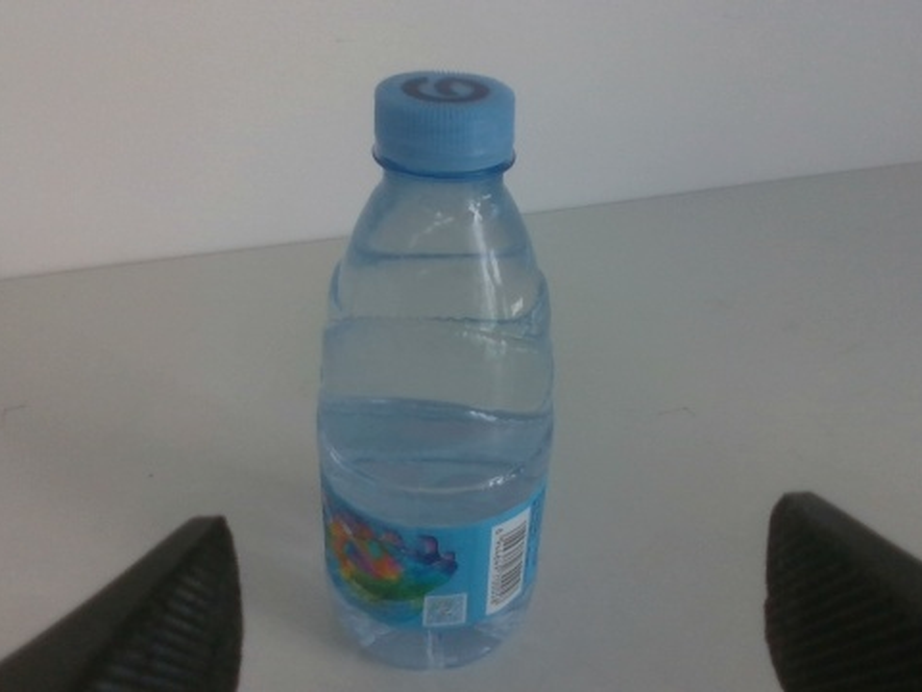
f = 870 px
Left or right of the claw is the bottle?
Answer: left
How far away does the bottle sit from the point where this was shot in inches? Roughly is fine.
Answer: 9
